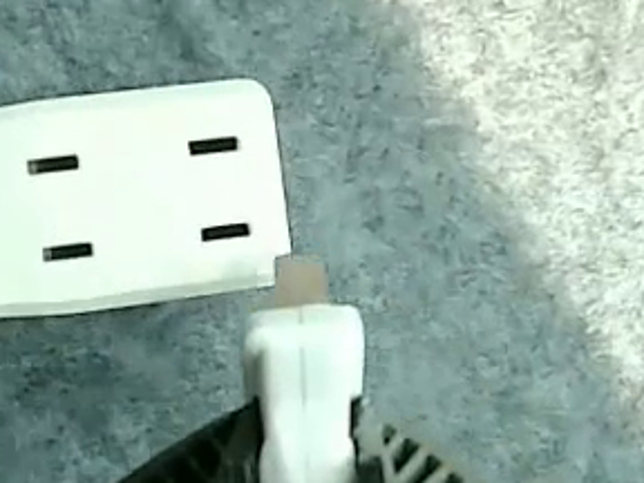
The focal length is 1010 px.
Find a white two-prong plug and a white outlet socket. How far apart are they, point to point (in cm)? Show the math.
White two-prong plug: at (307, 394), depth ≈ 12.3 cm
White outlet socket: at (97, 195), depth ≈ 14.0 cm
Offset in the image plane ≈ 3.9 cm
Depth offset = 14.0 - 12.3 = 1.7 cm
Total distance = √(offset in the image plane² + depth offset²) = √(3.9² + 1.7²) = 4.3 cm
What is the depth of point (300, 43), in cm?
15.9
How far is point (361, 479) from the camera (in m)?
0.119
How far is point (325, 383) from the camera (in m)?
0.123
